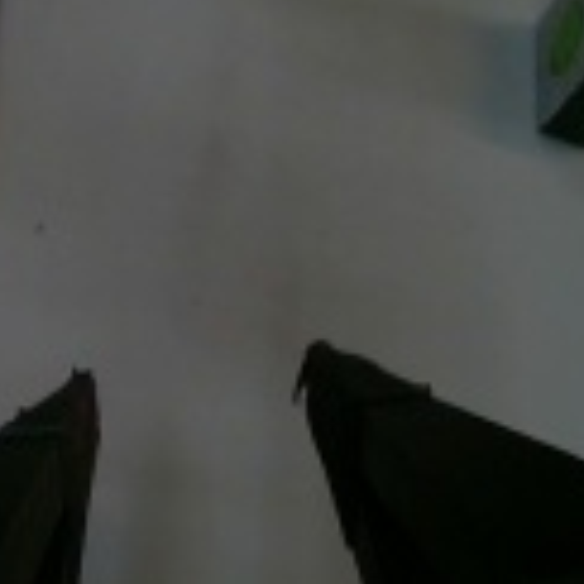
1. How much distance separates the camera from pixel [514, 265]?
Roughly 24.1 centimetres.
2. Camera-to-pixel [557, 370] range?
It's 23.5 centimetres away.
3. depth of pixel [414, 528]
Somewhere near 10.4 centimetres.
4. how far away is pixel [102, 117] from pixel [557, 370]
Looks like 14.9 centimetres.
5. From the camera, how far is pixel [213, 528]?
About 19.6 centimetres from the camera.
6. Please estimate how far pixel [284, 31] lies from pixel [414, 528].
Roughly 16.5 centimetres.
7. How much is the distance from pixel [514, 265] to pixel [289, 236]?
Approximately 7.2 centimetres.
